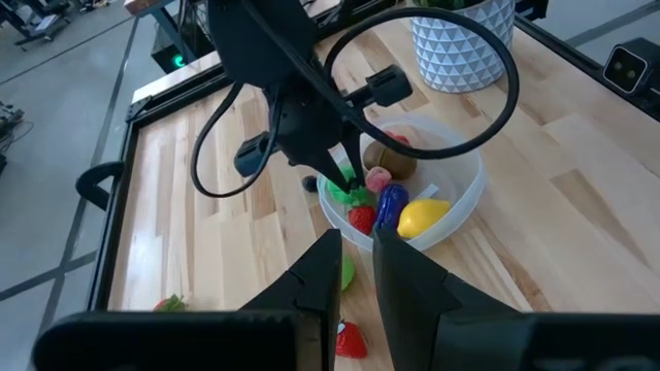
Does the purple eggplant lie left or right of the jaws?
right

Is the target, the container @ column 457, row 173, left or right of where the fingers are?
right

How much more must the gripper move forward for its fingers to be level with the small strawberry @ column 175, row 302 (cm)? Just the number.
24.7

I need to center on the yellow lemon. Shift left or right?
right

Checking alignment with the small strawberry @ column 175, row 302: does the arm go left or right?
left

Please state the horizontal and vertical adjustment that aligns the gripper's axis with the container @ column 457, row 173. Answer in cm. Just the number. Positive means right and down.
14.0, 6.5

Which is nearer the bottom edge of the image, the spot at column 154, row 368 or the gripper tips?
the spot at column 154, row 368

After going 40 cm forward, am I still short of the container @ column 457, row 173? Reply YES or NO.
NO

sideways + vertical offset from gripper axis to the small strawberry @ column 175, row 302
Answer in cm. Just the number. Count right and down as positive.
-20.9, 22.2

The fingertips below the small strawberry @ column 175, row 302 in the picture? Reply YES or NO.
NO

